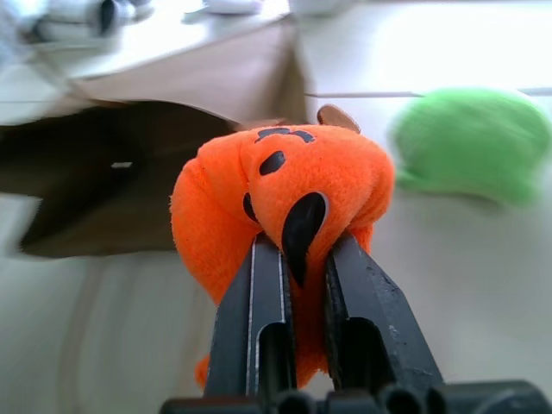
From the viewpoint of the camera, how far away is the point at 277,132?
9.2cm

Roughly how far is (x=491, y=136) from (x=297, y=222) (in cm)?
16.4

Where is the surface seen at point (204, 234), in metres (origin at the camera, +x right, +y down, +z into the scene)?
(-0.019, 0.008, 0.099)

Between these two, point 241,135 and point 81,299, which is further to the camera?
point 81,299

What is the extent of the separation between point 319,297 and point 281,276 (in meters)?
0.01

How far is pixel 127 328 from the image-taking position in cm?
21.4

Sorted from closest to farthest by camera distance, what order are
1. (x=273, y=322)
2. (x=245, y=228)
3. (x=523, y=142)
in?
(x=273, y=322), (x=245, y=228), (x=523, y=142)

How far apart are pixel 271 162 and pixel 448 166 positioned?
15.1 centimetres

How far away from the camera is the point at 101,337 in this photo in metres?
0.21

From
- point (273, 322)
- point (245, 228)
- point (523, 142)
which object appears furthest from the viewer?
point (523, 142)

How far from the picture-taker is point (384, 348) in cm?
5.8

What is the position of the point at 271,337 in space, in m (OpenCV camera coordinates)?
(0.000, 0.023, 0.061)

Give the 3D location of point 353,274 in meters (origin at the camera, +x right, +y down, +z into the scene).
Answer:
(0.016, 0.013, 0.069)

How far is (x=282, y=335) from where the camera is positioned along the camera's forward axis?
0.06m

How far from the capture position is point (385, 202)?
0.09m

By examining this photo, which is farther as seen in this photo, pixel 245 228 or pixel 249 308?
pixel 245 228

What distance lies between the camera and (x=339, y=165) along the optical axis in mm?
76

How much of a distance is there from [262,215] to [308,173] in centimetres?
1.5

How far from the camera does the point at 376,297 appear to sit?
0.07 m

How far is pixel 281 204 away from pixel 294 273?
16 millimetres

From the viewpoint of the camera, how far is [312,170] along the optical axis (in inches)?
2.94

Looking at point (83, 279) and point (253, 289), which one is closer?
point (253, 289)

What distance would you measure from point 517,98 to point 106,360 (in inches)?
11.37
